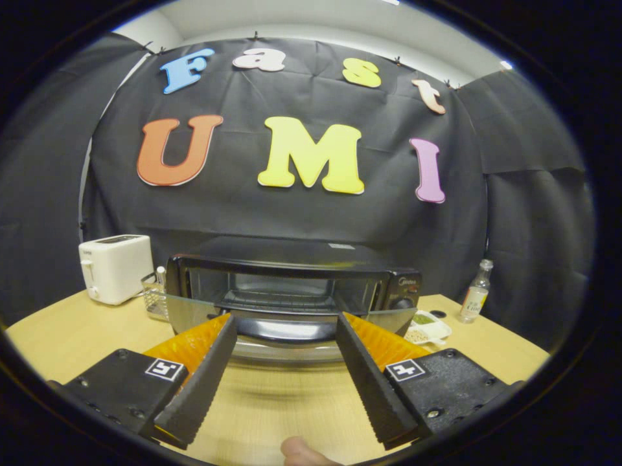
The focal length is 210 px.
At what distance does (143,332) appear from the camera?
0.25 meters

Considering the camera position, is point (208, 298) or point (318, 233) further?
point (318, 233)

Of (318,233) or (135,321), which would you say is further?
(318,233)

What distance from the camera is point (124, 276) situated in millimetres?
328

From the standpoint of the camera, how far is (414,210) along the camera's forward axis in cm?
70.2

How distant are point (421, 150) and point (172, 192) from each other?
935 millimetres

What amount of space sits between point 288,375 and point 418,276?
24.4cm

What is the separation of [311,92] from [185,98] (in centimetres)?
49.8

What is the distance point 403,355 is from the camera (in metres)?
0.08

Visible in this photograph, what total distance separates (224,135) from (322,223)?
466 mm

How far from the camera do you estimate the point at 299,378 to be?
9.10 inches

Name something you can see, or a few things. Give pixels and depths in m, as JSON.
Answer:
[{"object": "toaster oven", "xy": [293, 285], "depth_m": 0.452}]

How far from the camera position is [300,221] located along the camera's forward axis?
63.2 cm

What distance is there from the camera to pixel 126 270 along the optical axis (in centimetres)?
34.0

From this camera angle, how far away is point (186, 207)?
0.56 meters

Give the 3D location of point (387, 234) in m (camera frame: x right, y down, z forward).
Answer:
(0.267, 0.005, 0.689)

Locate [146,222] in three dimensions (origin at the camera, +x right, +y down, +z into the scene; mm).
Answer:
(-541, -44, 530)
